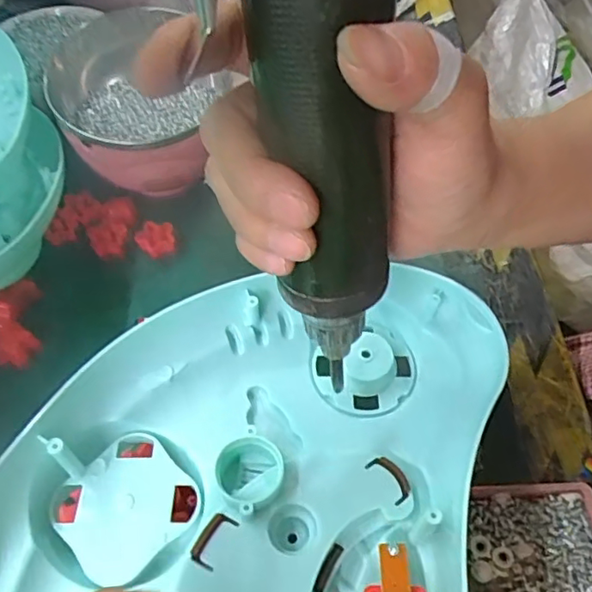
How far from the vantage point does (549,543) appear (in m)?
0.289

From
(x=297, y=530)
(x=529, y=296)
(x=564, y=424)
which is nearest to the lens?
(x=297, y=530)

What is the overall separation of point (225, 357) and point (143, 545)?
3.74 inches

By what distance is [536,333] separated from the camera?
0.369 m

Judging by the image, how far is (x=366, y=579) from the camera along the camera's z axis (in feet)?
0.846

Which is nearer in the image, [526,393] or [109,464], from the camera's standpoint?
[109,464]

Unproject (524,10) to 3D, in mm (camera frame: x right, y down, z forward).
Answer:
(309, -385, 788)

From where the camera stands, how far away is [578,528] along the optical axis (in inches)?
11.44

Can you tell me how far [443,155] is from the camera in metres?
0.179

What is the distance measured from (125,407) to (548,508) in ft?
0.716

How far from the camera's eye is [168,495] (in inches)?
10.48

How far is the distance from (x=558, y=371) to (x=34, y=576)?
0.298 metres

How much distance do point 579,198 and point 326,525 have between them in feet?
0.592

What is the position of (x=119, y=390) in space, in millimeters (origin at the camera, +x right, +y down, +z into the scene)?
(-84, 45, 279)

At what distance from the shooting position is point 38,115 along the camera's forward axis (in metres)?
0.431

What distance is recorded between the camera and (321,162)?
6.64 inches

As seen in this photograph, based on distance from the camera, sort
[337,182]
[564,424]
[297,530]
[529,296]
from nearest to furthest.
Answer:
1. [337,182]
2. [297,530]
3. [564,424]
4. [529,296]

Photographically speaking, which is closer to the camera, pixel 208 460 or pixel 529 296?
pixel 208 460

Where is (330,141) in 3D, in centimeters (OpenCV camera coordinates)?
(1.0, -4.3, 16.4)

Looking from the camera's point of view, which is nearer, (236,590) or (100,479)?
(236,590)

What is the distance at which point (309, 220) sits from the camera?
17.1cm

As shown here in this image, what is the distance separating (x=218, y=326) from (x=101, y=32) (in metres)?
0.256

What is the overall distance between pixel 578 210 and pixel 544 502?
0.150 m
